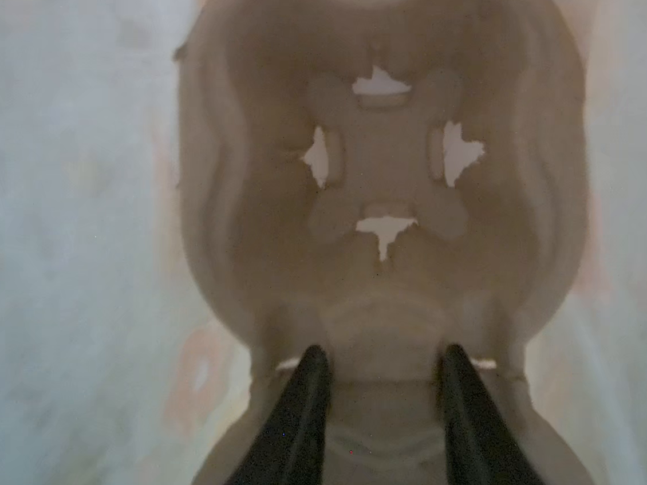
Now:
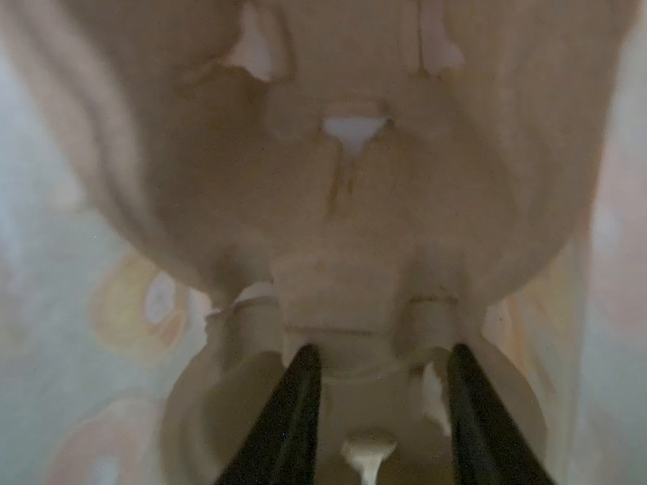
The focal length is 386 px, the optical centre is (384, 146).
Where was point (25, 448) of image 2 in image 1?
[94, 409]
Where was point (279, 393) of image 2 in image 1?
on the gripper
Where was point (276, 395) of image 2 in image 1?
on the gripper
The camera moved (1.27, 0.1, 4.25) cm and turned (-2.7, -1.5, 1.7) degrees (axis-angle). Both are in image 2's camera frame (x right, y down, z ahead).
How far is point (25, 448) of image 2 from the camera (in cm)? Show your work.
Match in image 1: (94, 409)
Lens distortion: small, but non-square pixels can throw off triangulation
Estimated depth: about 16.2 cm
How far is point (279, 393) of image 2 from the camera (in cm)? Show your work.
Match in image 1: it moves with the camera, so can't triangulate
Estimated depth: about 7.5 cm
